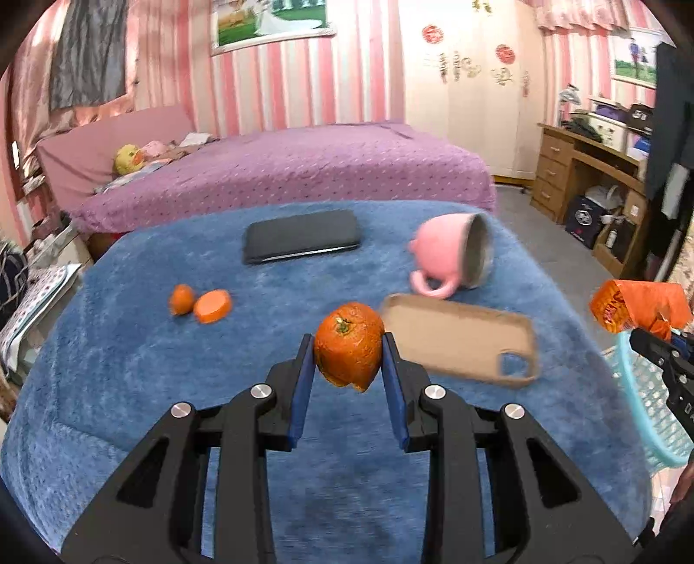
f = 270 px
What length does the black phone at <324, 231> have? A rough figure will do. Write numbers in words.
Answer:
one hundred fifty-four millimetres
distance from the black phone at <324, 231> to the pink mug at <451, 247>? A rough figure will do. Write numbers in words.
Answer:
one hundred seventy-one millimetres
